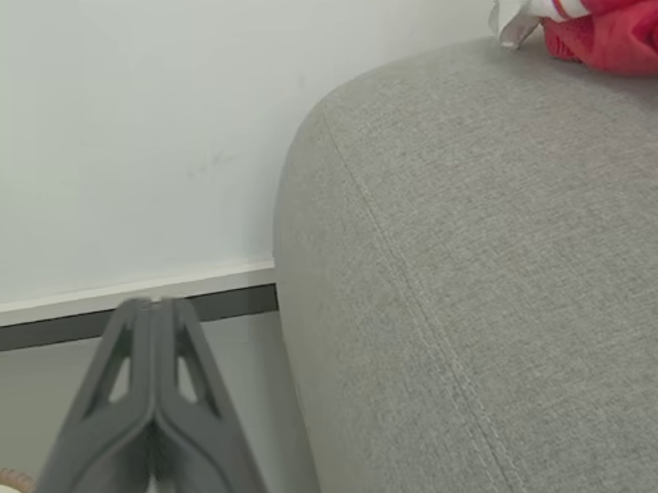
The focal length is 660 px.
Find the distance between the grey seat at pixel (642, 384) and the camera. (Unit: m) approx. 0.239 m
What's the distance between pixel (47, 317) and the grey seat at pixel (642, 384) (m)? approx. 0.634 m
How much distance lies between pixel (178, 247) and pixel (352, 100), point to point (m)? approx. 0.318 m
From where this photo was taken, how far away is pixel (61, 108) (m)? approx. 0.590 m
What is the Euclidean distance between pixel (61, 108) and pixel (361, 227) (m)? approx. 0.373 m
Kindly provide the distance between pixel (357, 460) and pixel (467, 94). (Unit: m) approx. 0.227 m
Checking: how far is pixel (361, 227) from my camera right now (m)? approx. 0.368 m
